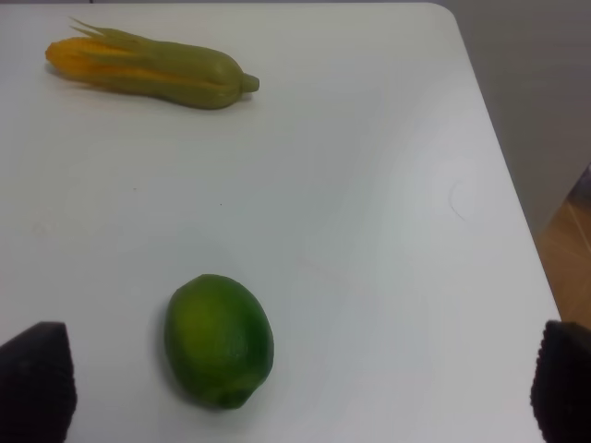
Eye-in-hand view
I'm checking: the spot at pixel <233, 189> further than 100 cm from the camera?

no

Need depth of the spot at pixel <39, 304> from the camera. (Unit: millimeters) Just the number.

380

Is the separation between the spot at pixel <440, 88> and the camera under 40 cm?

no

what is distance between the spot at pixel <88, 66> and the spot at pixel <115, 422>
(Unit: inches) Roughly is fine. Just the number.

12

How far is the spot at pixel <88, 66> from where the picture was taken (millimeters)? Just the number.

481

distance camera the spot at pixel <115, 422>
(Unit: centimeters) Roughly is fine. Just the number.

33

